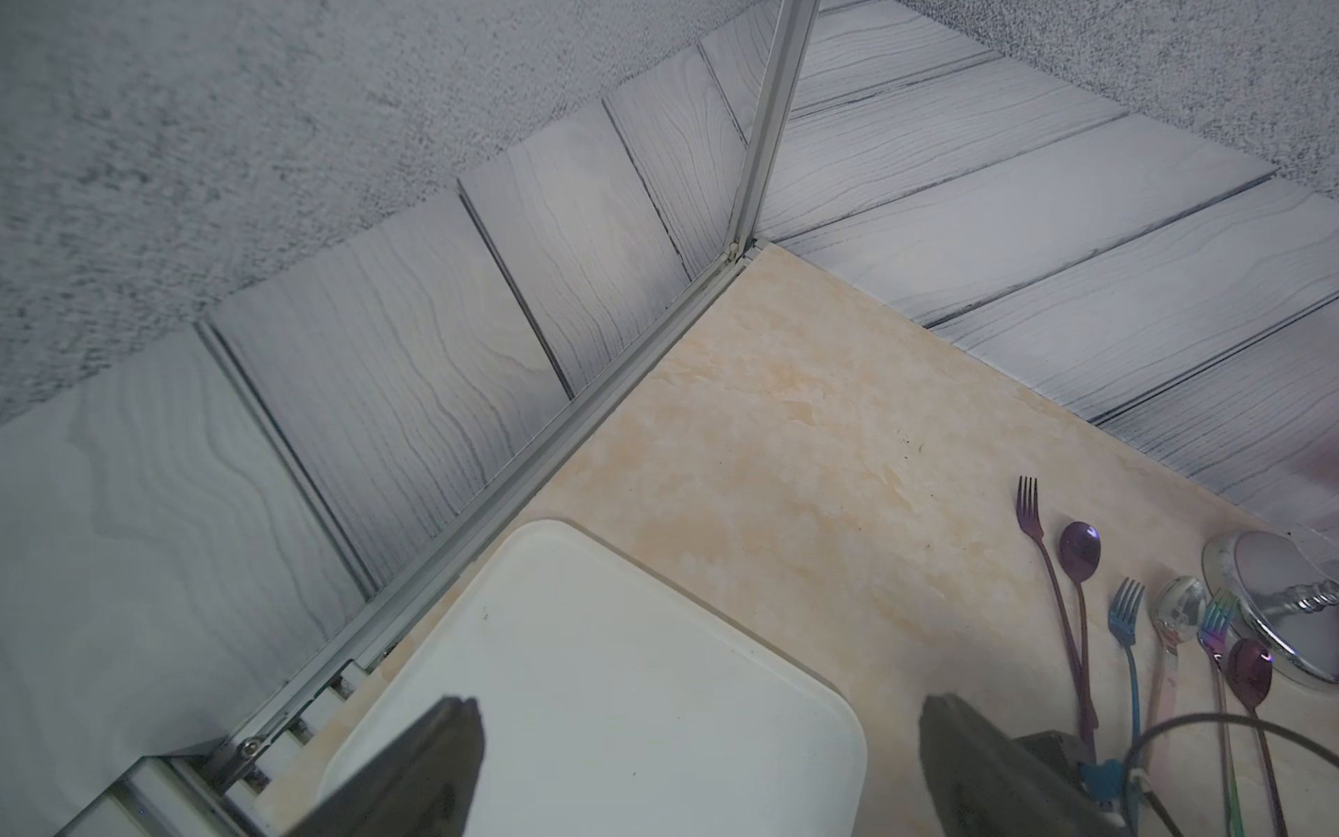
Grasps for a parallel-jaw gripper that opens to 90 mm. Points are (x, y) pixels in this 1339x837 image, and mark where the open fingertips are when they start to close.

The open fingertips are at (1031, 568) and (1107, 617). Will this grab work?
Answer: No

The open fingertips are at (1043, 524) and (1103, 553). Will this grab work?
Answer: Yes

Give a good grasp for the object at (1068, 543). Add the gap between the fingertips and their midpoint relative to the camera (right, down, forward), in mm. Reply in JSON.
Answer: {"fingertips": [[1046, 540], [1102, 566]], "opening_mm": 53, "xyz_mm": [369, 106, 436]}

